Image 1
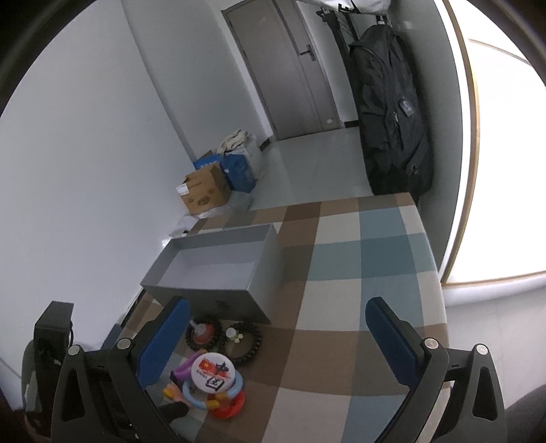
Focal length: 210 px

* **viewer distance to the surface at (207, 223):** 440 mm
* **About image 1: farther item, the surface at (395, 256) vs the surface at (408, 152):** the surface at (408, 152)
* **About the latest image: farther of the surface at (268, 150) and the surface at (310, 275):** the surface at (268, 150)
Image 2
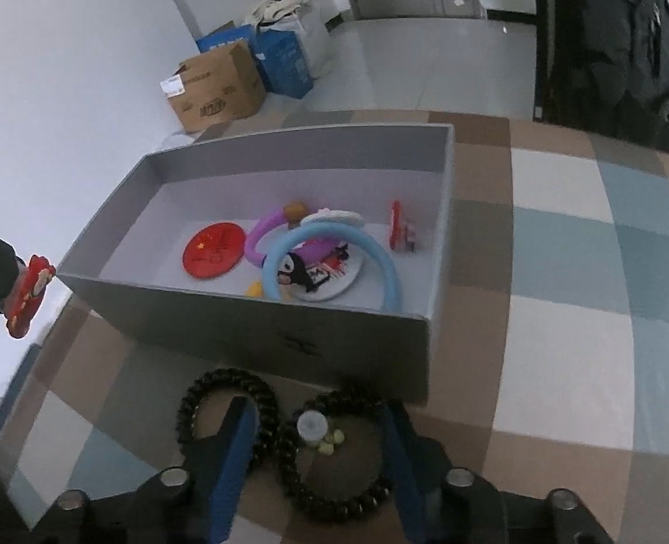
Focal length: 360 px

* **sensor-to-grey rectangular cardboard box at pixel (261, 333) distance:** 118 mm
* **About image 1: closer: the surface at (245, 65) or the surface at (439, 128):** the surface at (439, 128)
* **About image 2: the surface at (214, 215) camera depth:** 227 mm
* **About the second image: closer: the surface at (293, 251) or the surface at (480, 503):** the surface at (480, 503)
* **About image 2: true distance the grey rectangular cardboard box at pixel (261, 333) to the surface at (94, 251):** 125 mm
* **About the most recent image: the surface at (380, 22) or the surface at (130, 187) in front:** the surface at (130, 187)
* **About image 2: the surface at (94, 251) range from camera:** 169 mm
